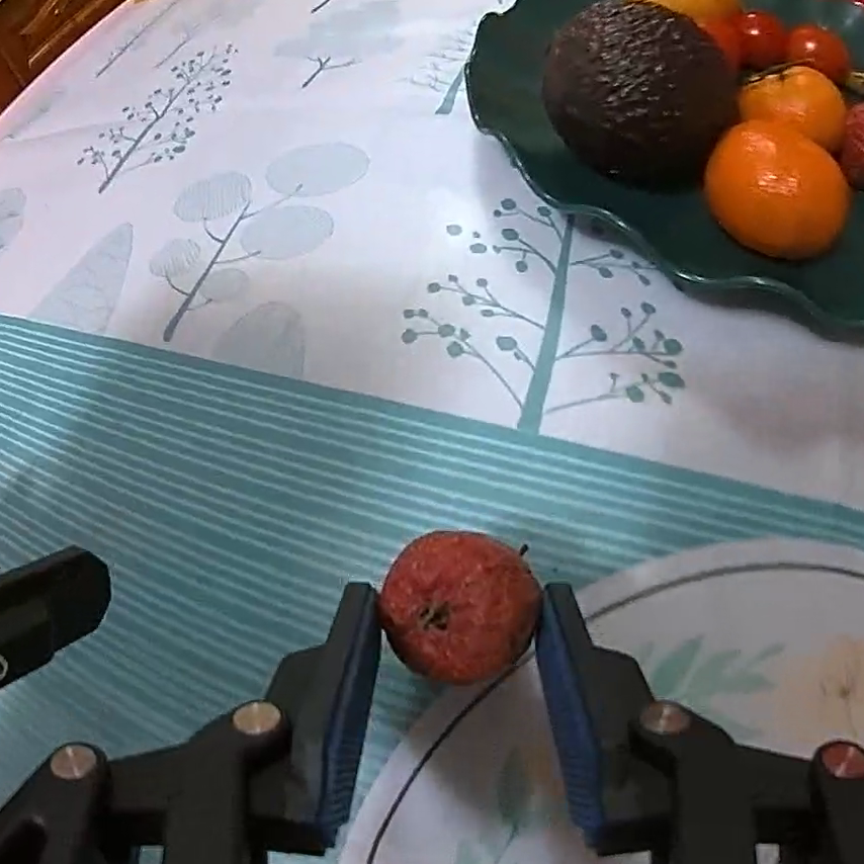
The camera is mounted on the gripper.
**If the right half of the photo were blacked out, could you still see the avocado?**
No

**Relative to the avocado, is steering to the right a move away from or toward it?**
Toward

**If an ultrasonic sensor beside the lens pinged both, which echo would return first: the avocado or the small red fruit at pixel (459, 618)?**
The small red fruit

**If the true camera distance of the small red fruit at pixel (459, 618) were mistakenly recorded as the distance of the avocado, would the recorded value for the avocado be too high or too low?**
Too low

